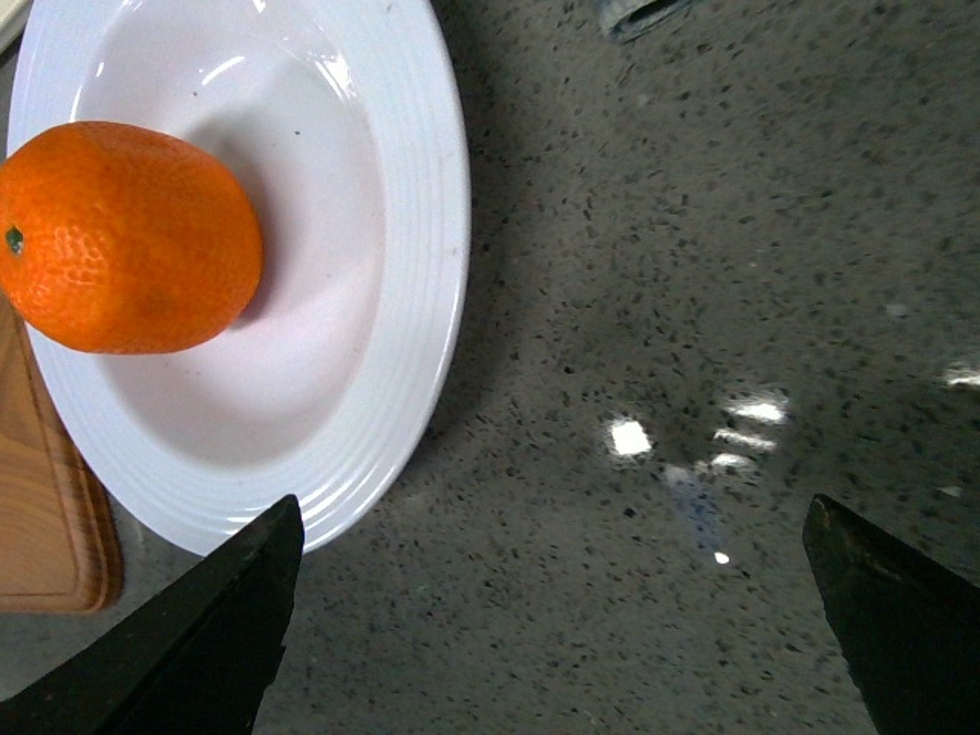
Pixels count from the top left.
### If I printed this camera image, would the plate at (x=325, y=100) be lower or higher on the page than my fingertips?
Higher.

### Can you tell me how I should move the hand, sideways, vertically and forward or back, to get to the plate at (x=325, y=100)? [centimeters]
Left 6.0 centimeters, then up 4.9 centimeters, then forward 13.0 centimeters.

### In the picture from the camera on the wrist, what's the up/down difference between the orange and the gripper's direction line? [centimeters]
Up 1.6 centimeters.

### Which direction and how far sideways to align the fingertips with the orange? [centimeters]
Left 10.6 centimeters.

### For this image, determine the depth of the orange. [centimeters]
16.5 centimeters.

